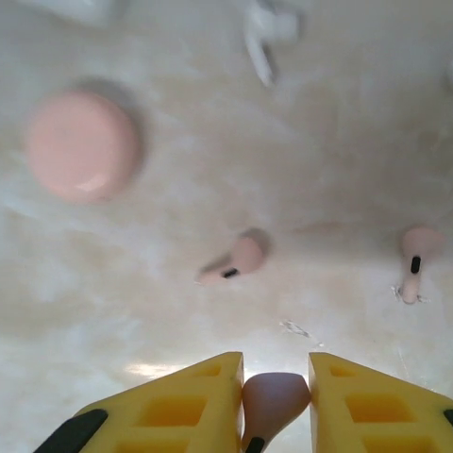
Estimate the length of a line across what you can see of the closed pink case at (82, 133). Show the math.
Physical span: about 4.8 cm
Endpoints: (79, 89), (88, 201)
Span in the image = sqrt((88 - 79)^2 + (201 - 89)^2) = 112 px
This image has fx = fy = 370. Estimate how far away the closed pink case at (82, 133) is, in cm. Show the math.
Distance from the camera = focal length * physical span / span in the image = 370 * 4.8 / 112 = 15.9 cm
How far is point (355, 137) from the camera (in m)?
0.16
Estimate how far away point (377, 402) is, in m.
0.07
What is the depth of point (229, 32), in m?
0.16
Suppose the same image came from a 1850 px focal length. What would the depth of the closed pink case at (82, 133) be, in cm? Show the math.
Distance from the camera = focal length * physical span / span in the image = 1850 * 4.8 / 112 = 79.3 cm
